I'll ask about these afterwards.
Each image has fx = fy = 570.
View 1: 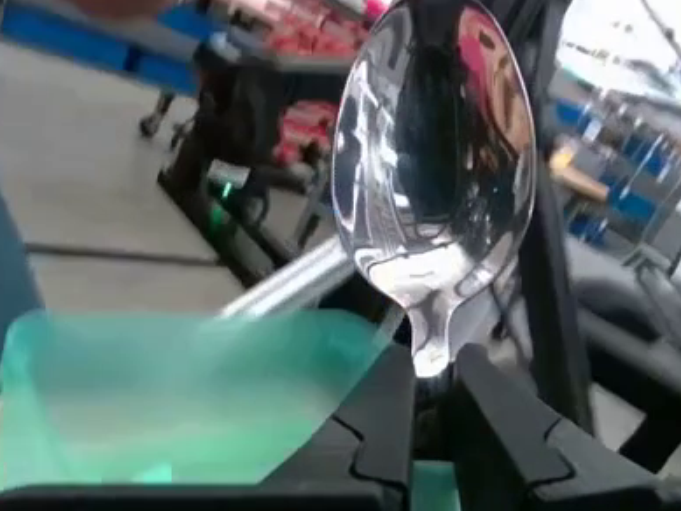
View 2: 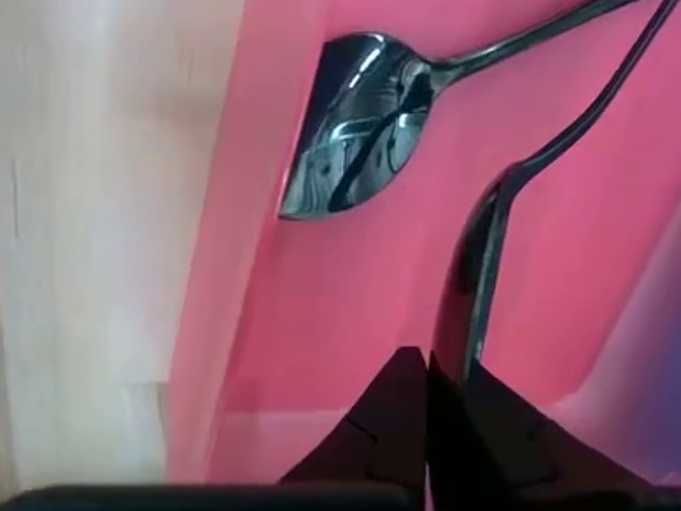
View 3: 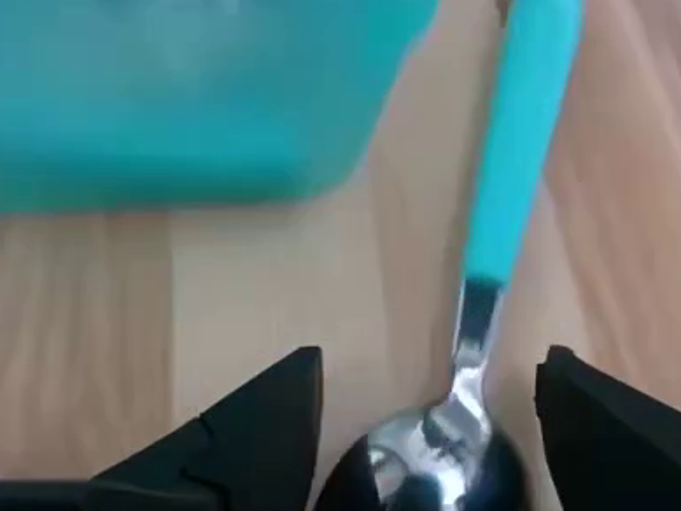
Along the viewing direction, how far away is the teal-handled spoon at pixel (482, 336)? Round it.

Around 0.1 meters.

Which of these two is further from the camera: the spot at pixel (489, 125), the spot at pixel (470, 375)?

The spot at pixel (489, 125).

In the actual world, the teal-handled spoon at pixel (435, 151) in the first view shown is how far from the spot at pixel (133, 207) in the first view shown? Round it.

Around 2.4 meters.

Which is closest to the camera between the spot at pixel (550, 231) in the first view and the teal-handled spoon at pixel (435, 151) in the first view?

The teal-handled spoon at pixel (435, 151) in the first view.

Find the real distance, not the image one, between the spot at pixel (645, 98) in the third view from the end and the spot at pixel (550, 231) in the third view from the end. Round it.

Around 4.1 meters.

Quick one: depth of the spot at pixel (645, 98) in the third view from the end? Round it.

Around 3.7 meters.

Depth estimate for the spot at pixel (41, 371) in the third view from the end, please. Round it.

Around 0.2 meters.

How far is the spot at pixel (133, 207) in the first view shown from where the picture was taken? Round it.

Around 2.4 meters.

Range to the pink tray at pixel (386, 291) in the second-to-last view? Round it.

Around 0.2 meters.

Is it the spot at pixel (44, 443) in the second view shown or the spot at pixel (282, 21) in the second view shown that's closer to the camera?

The spot at pixel (282, 21) in the second view shown.

